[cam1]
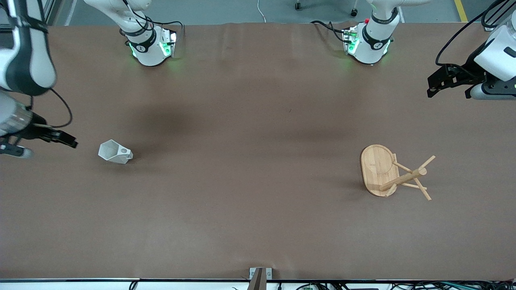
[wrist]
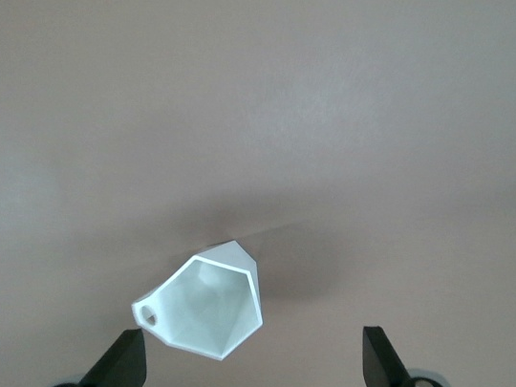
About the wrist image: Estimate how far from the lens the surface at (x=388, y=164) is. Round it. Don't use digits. Thirty-seven centimetres.
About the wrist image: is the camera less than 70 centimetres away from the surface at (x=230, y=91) Yes.
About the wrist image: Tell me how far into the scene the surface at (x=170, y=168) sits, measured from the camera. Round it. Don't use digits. Thirty-eight centimetres.
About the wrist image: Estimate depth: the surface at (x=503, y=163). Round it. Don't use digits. Thirty-six centimetres.
